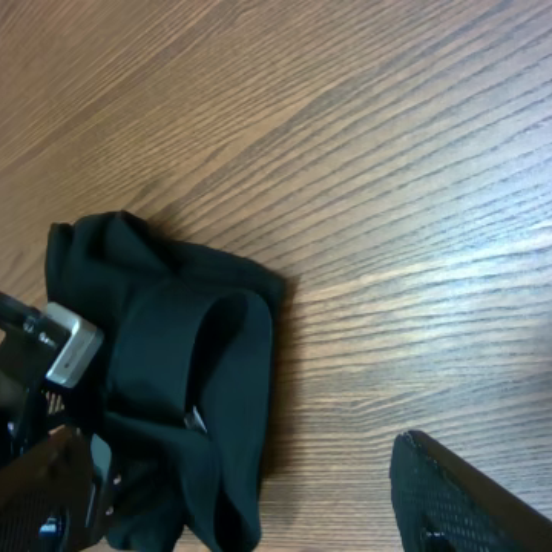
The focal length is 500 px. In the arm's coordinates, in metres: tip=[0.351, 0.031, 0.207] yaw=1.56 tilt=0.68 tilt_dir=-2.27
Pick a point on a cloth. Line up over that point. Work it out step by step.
Cloth: at (180, 301)
Going straight down, the gripper lands at: (446, 330)
Offset right in the picture: about -0.155 m
Offset up in the picture: about 0.012 m
Picture right, in the arm's axes = (cos(yaw), sin(yaw)) = (cos(1.56), sin(1.56)) = (0.011, 1.000)
Picture up, in the arm's axes = (-sin(yaw), cos(yaw)) = (-1.000, 0.011)
Move = offset right * picture right + offset up * picture up = -0.155 * (0.011, 1.000) + 0.012 * (-1.000, 0.011) = (-0.014, -0.155) m
Goal = tip + move = (0.351, 0.031) + (-0.014, -0.155) = (0.337, -0.124) m
Distance to move = sqrt((-0.014)^2 + (-0.155)^2) = 0.156 m
Lined up before the move (within 0.02 m)? 0.156 >= 0.02, so no
